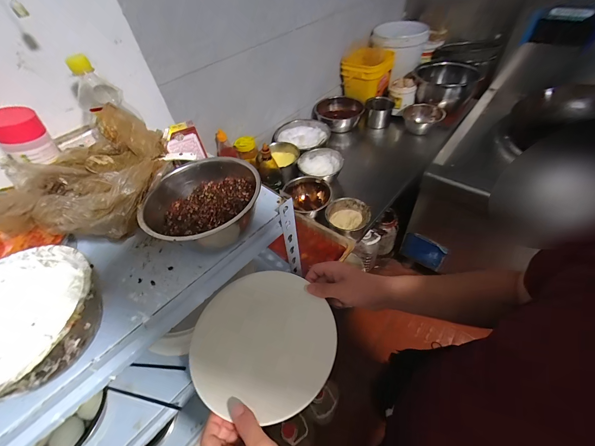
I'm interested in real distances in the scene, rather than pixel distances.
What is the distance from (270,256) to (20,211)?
0.445 meters

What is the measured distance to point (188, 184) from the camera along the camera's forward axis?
0.436 metres

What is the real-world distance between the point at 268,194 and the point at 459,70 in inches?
52.70

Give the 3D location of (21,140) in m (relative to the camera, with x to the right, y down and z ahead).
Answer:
(-0.435, -0.130, 0.417)

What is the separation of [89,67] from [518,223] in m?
1.436

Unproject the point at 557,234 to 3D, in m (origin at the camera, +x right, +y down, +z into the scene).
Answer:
(1.075, 0.048, 1.091)

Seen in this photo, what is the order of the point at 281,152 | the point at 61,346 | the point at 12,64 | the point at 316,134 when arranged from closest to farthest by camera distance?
1. the point at 61,346
2. the point at 12,64
3. the point at 281,152
4. the point at 316,134

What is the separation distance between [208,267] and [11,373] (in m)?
0.211

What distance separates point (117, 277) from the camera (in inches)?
15.09

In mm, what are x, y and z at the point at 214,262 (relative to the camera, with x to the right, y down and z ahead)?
(-123, 59, 391)

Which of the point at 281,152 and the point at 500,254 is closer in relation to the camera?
the point at 281,152

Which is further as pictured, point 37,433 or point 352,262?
point 352,262

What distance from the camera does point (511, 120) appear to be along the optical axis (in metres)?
1.157

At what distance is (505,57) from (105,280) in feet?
5.987

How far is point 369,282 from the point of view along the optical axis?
0.420 metres

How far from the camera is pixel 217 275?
406 millimetres

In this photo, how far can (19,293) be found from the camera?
1.052 feet

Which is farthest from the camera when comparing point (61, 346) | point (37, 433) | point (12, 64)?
point (12, 64)

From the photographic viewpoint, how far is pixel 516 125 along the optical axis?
3.809 ft

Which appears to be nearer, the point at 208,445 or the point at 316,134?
the point at 208,445

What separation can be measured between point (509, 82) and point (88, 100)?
1.807m

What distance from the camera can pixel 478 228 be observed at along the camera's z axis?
116.3cm

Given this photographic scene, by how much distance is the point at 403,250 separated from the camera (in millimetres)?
1449
